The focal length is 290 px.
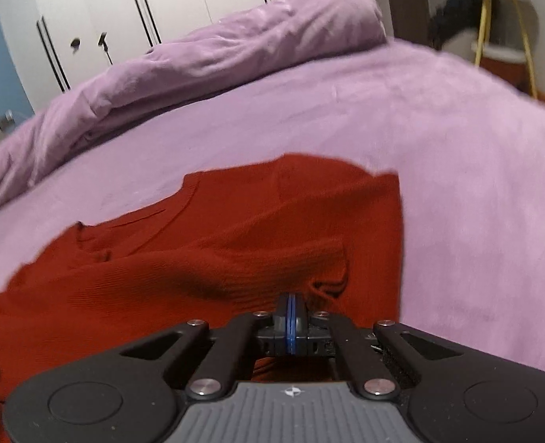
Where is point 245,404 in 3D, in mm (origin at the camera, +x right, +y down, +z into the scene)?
(-6, 36, 50)

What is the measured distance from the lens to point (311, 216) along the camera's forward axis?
0.183 meters

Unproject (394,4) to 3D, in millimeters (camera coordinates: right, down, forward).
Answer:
(1318, -2482, 2451)

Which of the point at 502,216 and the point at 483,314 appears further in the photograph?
the point at 502,216

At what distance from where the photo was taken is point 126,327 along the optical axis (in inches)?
6.86

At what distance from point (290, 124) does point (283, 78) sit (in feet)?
0.768

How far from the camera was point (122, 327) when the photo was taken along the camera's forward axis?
17.5cm

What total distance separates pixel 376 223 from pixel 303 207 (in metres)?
0.047

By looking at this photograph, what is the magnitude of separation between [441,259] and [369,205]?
5.6cm

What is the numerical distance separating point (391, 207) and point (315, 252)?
0.191ft

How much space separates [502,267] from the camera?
0.133 metres

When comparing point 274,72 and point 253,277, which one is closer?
point 253,277

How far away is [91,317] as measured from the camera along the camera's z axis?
7.44 inches

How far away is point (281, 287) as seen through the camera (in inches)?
6.21

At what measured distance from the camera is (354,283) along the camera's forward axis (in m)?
0.150

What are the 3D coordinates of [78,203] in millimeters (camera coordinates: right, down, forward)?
(-311, -31, 396)

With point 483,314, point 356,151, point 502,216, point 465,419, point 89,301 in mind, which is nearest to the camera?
point 465,419

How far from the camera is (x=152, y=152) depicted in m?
0.433

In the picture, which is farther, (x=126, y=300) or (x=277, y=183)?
(x=277, y=183)

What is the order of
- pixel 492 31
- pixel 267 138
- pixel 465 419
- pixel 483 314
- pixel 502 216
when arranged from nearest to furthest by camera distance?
pixel 465 419 < pixel 483 314 < pixel 502 216 < pixel 267 138 < pixel 492 31

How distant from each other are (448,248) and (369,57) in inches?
20.15

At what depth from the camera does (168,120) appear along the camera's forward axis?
1.802 feet

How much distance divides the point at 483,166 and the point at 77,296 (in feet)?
1.169
